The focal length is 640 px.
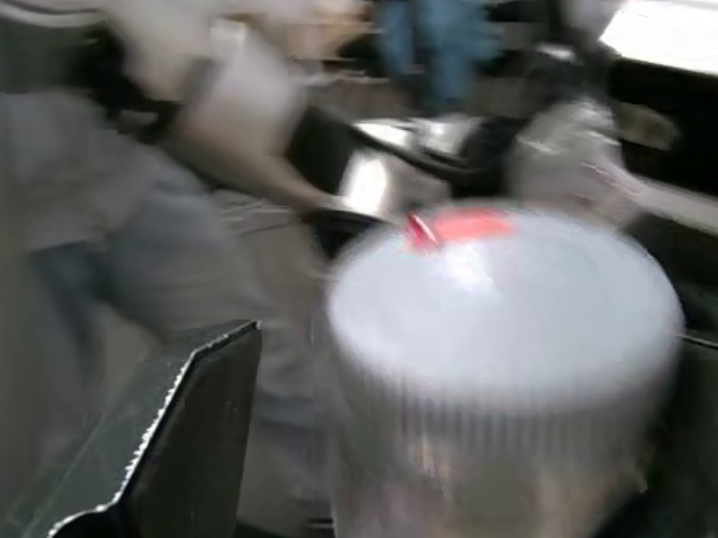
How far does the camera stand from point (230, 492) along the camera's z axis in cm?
8.7

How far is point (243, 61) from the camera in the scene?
28.5 centimetres

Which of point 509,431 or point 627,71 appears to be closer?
point 509,431

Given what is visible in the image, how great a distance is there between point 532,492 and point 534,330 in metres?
0.021

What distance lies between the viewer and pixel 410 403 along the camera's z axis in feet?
0.252

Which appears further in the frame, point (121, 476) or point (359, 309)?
point (359, 309)

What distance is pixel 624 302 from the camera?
8.7 centimetres

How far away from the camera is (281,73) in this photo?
0.993 ft

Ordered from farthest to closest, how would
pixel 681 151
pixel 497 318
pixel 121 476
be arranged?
pixel 681 151, pixel 497 318, pixel 121 476

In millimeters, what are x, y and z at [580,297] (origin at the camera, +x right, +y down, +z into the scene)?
(31, 4, 88)

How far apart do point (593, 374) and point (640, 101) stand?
2.52 inches

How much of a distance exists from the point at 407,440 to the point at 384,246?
36 mm

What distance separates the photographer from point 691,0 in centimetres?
10.8

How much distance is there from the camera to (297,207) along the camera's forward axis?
0.321 meters

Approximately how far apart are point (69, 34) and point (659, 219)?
22.7 centimetres

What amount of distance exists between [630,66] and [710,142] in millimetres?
20

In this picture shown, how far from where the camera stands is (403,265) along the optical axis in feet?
0.324

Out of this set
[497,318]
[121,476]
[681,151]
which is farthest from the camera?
[681,151]

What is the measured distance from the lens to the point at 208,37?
275mm

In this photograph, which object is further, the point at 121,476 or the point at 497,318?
the point at 497,318

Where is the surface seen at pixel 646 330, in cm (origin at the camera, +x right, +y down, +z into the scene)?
(3.9, 0.8, 8.3)

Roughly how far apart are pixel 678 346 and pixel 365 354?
0.046 meters

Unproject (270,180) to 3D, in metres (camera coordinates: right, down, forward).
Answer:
(-0.042, -0.042, 0.307)
